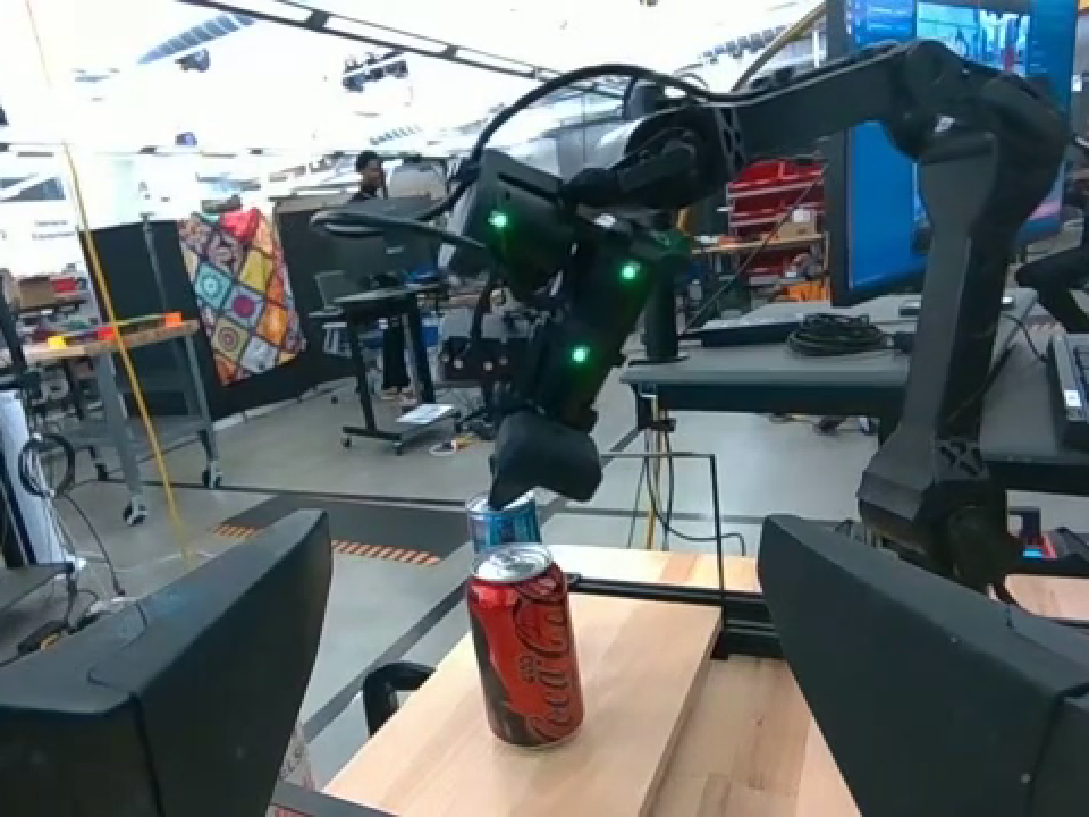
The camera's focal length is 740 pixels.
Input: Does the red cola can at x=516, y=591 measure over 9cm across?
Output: No.
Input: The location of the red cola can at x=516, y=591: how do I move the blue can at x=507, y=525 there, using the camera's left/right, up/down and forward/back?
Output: Right 0.3cm; down 2.8cm; back 8.1cm.
